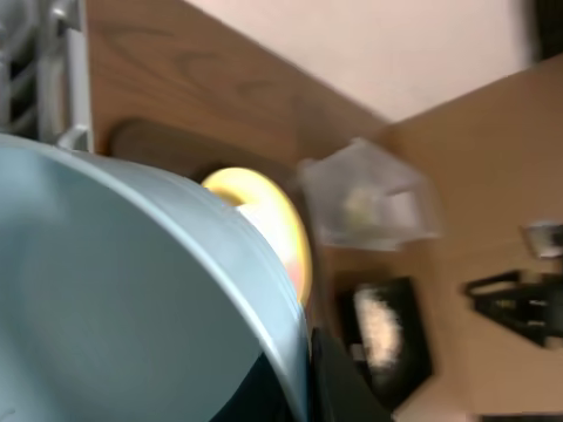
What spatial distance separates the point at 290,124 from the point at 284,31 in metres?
0.146

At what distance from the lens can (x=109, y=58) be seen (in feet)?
1.227

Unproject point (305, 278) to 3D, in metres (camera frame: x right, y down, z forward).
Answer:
(0.032, 0.087, 0.489)

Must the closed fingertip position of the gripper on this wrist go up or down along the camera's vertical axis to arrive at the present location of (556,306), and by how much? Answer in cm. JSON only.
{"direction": "down", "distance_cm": 6.1}

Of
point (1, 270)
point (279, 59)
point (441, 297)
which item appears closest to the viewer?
point (1, 270)

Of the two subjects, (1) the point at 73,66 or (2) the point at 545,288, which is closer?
(1) the point at 73,66

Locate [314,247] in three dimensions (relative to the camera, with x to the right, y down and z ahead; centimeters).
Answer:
(5.0, 5.4, 56.1)

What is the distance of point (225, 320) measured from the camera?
0.113m

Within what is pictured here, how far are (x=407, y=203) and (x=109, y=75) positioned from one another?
590 mm

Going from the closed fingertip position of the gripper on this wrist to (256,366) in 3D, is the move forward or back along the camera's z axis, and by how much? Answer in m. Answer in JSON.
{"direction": "back", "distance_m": 0.024}

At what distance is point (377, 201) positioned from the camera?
31.78 inches

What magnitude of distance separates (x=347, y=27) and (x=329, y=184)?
264 mm

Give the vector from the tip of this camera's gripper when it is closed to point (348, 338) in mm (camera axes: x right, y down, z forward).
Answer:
(91, 144, 434)

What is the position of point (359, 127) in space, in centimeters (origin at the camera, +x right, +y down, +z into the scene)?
(18.2, -19.5, 87.9)

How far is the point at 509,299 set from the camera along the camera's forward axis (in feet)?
1.252

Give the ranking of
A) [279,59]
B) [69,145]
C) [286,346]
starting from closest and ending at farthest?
[286,346] < [69,145] < [279,59]

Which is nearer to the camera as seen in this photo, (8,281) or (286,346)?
(286,346)

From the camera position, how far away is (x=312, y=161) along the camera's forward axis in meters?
0.627

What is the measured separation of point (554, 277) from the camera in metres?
0.377

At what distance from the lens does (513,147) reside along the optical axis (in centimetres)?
92.3

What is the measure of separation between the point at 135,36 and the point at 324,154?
14.66 inches

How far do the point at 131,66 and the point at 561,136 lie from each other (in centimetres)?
94.5

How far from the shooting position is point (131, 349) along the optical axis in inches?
4.98

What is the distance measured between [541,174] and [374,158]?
21.53 inches

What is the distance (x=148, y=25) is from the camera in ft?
1.412

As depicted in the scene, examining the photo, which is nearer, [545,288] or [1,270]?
[1,270]

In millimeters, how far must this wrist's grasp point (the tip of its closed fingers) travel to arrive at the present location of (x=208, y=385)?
45
